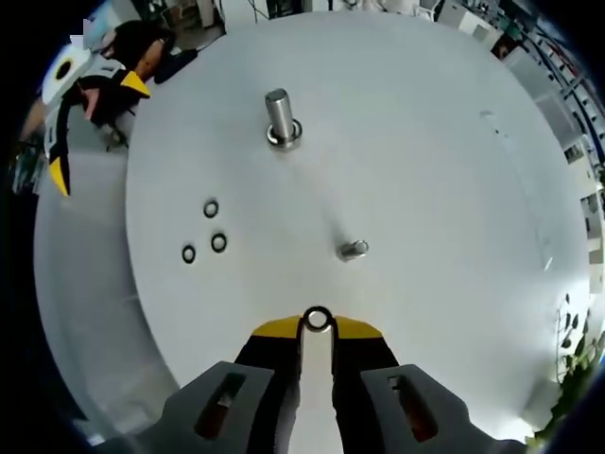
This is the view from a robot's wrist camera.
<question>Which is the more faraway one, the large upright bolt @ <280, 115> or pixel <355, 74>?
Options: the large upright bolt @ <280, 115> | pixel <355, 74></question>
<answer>pixel <355, 74></answer>
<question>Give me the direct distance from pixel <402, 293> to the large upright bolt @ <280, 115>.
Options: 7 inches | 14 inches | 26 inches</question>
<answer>7 inches</answer>
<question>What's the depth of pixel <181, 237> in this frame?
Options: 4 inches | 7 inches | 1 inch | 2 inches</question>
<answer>7 inches</answer>
